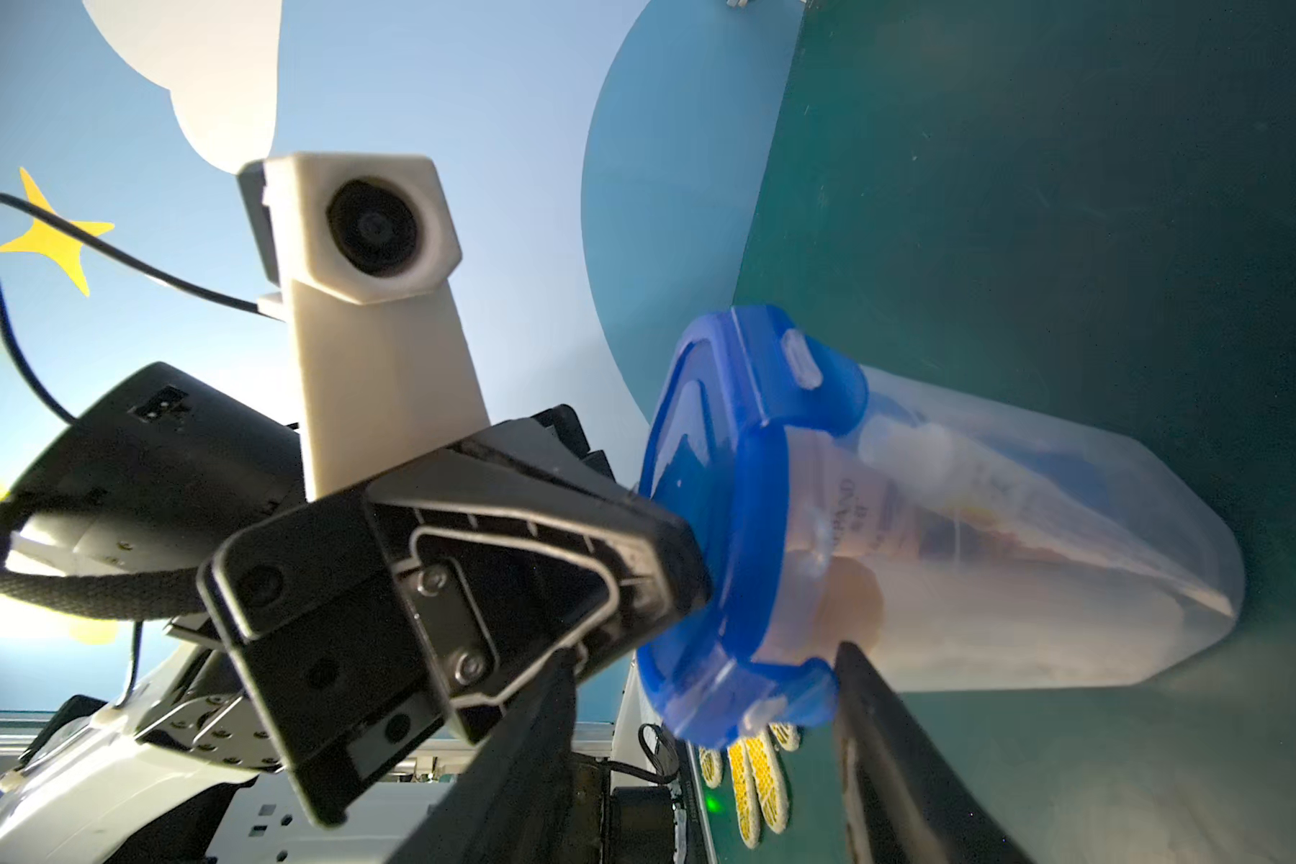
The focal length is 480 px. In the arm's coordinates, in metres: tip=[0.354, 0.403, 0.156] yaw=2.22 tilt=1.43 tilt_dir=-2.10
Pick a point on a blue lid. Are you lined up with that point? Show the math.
Blue lid: pixel (738, 516)
Spot straight below the gripper: (696, 680)
Error right in the picture: about 0.028 m
Error up in the picture: about 0.019 m
Picture right, in the arm's axes = (cos(yaw), sin(yaw)) = (cos(2.22), sin(2.22)) = (-0.605, 0.797)
Picture up, in the arm's axes = (-sin(yaw), cos(yaw)) = (-0.797, -0.605)
Move = error right * picture right + error up * picture up = 0.028 * (-0.605, 0.797) + 0.019 * (-0.797, -0.605) = (-0.032, 0.011) m
Goal = tip + move = (0.354, 0.403) + (-0.032, 0.011) = (0.322, 0.414) m
Length of the move = sqrt((-0.032)^2 + 0.011^2) = 0.034 m
Lined up (within 0.02 m)? 0.034 >= 0.02, so no
